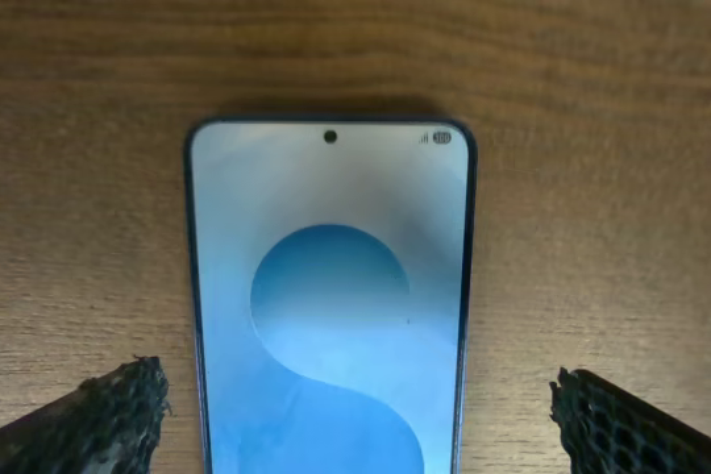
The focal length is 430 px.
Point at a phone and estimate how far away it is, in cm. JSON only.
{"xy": [331, 199], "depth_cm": 11.3}
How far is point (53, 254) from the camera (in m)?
0.122
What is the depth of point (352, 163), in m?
0.112
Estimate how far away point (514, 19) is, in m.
0.116
